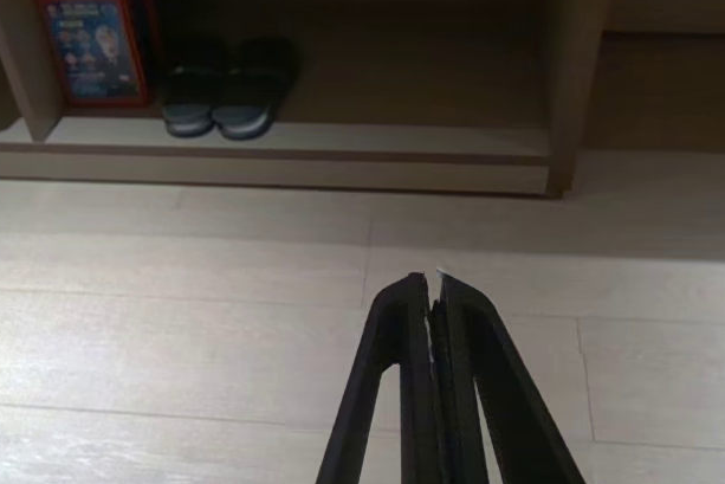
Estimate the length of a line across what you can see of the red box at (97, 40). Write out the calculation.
Actual span: about 15.3 cm
Endpoints: (53, 52), (150, 27)
Span in the image = sqrt((150 - 53)^2 + (52 - 27)^2) = 100 px
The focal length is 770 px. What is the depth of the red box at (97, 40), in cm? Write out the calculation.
Distance from the camera = focal length * actual span / span in the image = 770 * 15.3 / 100 = 117.8 cm
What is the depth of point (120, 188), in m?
1.224
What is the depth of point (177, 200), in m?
1.202
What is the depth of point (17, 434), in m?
0.910
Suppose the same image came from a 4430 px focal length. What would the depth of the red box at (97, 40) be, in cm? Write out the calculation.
Distance from the camera = focal length * actual span / span in the image = 4430 * 15.3 / 100 = 677.8 cm
